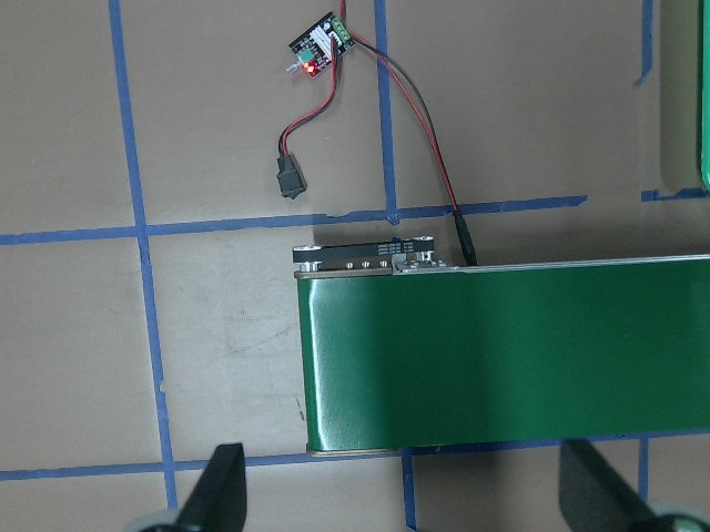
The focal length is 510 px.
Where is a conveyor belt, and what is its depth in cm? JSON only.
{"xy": [500, 355], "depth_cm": 43.1}
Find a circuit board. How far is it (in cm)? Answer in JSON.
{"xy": [322, 48], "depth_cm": 46.5}
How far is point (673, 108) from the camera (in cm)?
47.9
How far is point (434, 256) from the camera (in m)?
0.494
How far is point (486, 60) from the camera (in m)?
0.473
